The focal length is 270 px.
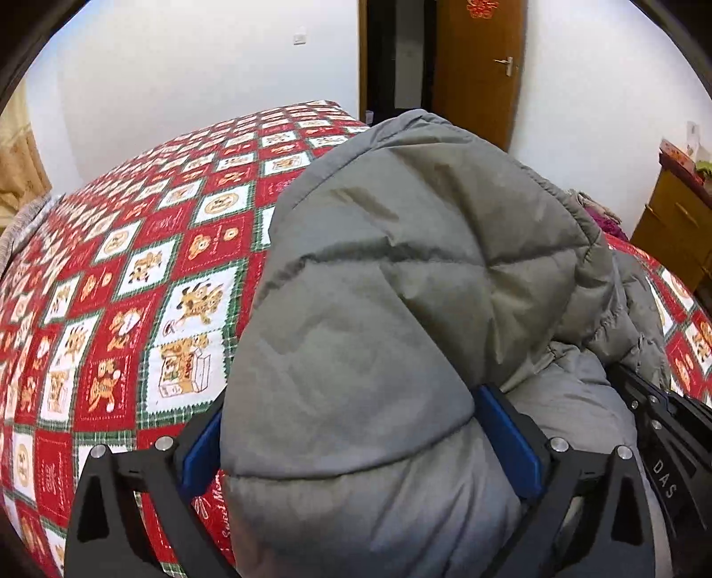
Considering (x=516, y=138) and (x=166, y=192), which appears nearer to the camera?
(x=166, y=192)

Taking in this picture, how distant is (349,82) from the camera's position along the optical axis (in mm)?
1541

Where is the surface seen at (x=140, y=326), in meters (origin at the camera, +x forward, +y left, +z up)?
(0.190, 0.198, -0.018)

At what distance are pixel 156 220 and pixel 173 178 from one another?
206 millimetres

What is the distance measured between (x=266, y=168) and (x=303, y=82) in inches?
68.91

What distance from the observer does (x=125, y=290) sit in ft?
0.724

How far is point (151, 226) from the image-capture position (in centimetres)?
30.1

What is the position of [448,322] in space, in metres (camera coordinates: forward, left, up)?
(0.108, -0.036, -0.007)

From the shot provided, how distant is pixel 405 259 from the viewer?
0.109m

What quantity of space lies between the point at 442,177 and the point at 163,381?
0.224 m

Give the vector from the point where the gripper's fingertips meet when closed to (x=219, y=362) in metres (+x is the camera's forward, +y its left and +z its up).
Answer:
(0.041, 0.098, -0.004)

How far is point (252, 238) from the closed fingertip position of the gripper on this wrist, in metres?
0.201

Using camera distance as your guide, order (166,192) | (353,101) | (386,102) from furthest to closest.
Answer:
(386,102) > (353,101) > (166,192)

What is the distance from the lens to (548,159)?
125.3cm

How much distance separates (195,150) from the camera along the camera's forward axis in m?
0.565

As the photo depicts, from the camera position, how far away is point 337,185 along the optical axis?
4.97 inches

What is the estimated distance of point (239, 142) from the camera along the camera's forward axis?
0.532 metres

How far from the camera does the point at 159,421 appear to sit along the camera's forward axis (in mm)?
139

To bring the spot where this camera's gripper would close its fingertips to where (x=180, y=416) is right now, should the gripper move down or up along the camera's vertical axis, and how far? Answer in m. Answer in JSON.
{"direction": "down", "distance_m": 0.038}

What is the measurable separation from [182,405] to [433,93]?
2814mm

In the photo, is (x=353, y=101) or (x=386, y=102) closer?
(x=353, y=101)

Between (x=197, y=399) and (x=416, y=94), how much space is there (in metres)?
4.212

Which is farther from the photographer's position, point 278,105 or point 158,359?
point 278,105

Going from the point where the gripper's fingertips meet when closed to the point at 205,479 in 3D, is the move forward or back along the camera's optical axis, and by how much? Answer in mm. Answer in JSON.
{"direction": "back", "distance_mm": 64}

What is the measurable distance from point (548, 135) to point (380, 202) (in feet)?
6.194

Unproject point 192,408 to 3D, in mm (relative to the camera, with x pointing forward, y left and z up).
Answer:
(148, 110, -67)

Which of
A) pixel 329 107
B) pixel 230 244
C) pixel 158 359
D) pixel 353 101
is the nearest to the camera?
pixel 158 359
